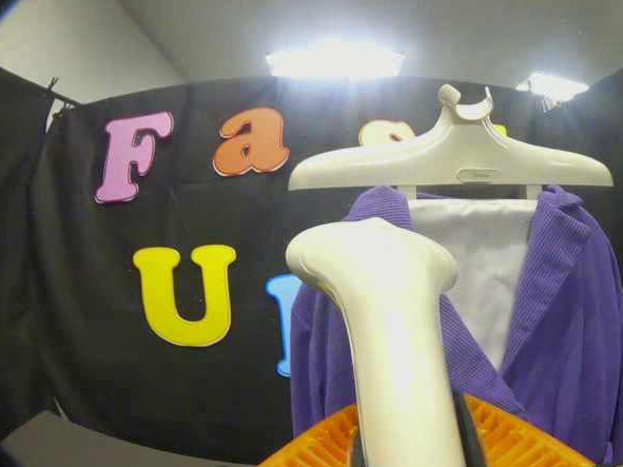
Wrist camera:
the jacket at x=567, y=331 depth from viewpoint ... 25.2 cm
point-to-point distance the white shirt at x=488, y=268–the steamer at x=398, y=384 ... 23.5 cm
estimated depth of the white shirt at x=488, y=268 ... 29.4 cm
nearer of the point at x=228, y=235 and the point at x=323, y=449 ... the point at x=323, y=449
